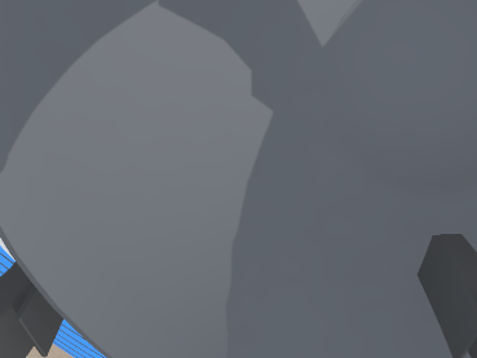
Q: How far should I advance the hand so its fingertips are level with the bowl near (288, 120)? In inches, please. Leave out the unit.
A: 1.1
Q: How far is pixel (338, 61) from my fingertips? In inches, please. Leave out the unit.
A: 2.2
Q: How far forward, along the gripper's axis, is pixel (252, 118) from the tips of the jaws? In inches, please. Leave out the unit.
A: 1.0
